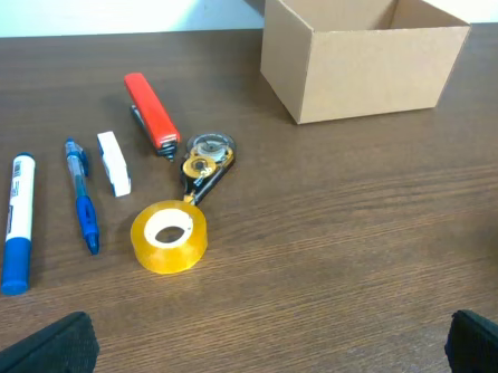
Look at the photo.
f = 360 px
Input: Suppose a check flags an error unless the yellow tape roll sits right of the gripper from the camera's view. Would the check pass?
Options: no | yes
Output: no
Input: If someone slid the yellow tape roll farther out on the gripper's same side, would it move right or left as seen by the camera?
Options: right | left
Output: left
